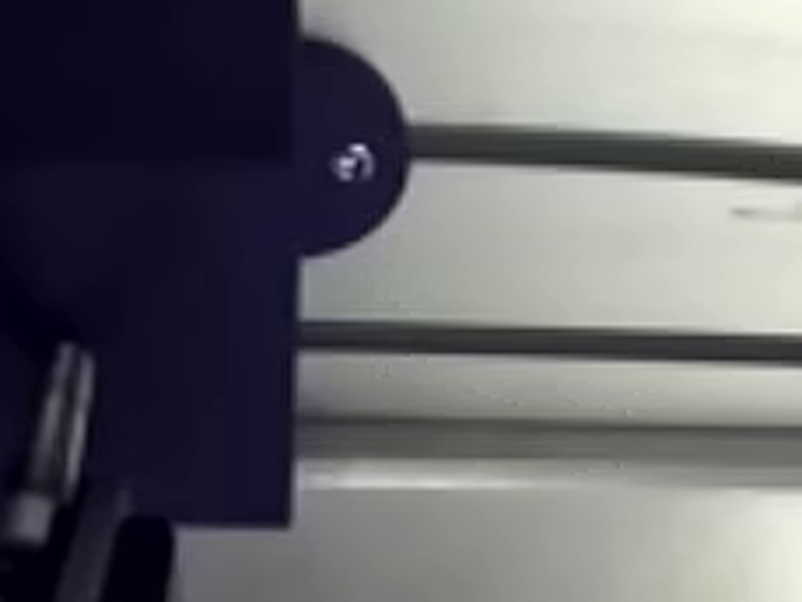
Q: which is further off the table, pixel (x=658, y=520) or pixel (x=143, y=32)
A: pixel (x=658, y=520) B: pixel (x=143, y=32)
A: B: pixel (x=143, y=32)
